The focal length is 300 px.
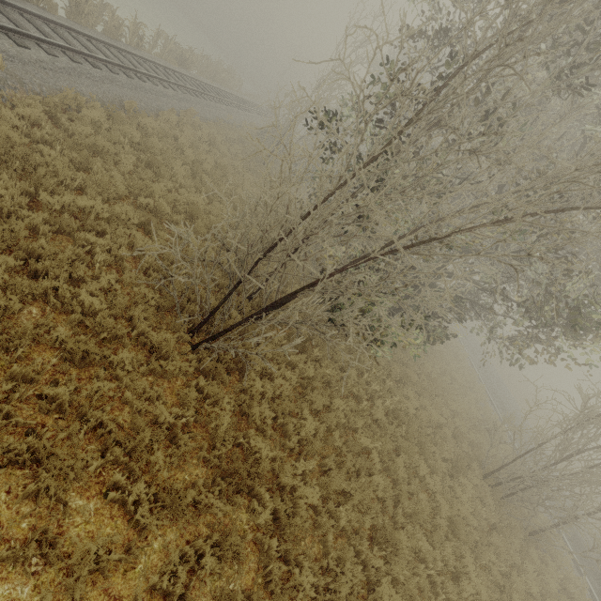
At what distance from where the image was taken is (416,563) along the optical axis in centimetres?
691

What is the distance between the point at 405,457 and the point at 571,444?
20.9 ft

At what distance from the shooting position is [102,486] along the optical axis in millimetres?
4203

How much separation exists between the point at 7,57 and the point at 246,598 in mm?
13577

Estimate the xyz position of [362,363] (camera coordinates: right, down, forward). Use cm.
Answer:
(238, 242, 1147)

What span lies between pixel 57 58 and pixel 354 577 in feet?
53.0

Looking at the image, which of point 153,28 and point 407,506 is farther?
point 153,28

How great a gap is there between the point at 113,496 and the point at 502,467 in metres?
13.4

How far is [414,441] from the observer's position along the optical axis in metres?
10.1

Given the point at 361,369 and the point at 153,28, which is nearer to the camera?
the point at 361,369

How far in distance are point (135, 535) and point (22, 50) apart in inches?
502

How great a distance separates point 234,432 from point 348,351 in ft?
22.6

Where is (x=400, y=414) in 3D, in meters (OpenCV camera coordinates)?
(3.50, 3.99, 10.52)

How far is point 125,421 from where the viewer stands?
16.2 feet

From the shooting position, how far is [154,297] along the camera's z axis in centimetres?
689

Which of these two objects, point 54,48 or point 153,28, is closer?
point 54,48

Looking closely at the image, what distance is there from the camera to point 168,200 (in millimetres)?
9430

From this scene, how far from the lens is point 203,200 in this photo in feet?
38.1

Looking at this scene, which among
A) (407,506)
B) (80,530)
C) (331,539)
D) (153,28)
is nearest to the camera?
(80,530)

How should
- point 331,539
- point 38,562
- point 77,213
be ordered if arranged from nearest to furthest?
point 38,562, point 331,539, point 77,213

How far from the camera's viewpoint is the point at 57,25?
36.9 ft

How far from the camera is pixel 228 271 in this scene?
7031 millimetres
